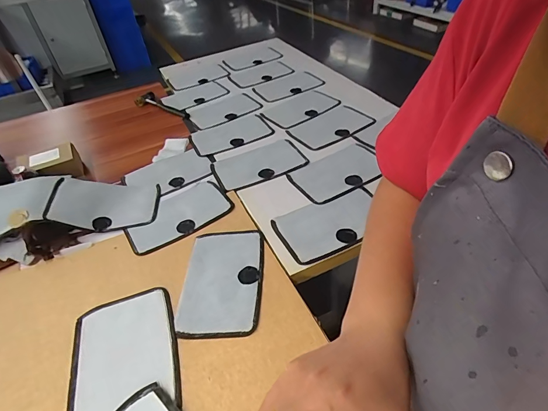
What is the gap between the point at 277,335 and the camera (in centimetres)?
53.1

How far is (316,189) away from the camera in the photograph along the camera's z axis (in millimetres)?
763

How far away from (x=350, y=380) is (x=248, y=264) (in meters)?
0.45

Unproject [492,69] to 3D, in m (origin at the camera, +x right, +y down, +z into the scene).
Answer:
(0.126, -0.078, 0.202)

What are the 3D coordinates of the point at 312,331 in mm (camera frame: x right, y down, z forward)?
(58, 189, 527)

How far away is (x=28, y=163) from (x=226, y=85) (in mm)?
629

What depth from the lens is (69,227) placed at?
716 mm

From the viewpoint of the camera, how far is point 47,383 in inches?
20.38

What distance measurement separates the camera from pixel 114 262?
66.9cm

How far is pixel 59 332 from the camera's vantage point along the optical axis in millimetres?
577

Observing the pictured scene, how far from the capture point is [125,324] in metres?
0.58

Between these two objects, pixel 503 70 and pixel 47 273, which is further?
pixel 47 273

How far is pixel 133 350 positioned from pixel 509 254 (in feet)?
1.75

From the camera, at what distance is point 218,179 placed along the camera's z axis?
2.730 feet

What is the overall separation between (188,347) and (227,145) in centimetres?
54.4

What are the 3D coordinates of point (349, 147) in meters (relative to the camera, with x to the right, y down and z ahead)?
(0.184, -0.142, 0.860)

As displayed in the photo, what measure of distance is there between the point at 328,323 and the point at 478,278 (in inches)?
43.73

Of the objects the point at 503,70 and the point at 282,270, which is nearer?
the point at 503,70

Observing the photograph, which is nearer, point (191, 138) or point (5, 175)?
point (5, 175)

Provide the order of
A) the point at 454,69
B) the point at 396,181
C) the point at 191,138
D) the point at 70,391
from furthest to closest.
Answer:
1. the point at 191,138
2. the point at 70,391
3. the point at 396,181
4. the point at 454,69

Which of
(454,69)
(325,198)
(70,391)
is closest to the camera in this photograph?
(454,69)

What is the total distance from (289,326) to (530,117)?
44.1 centimetres

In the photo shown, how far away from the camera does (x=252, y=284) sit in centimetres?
60.0
